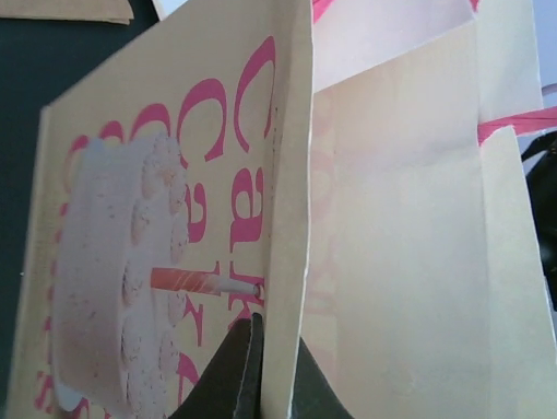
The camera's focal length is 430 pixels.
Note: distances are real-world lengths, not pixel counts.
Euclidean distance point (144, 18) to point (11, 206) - 29.8cm.
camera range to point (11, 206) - 32.1cm.
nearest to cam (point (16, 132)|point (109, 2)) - Point (16, 132).
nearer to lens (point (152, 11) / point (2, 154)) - Point (2, 154).
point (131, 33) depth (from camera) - 48.1cm.
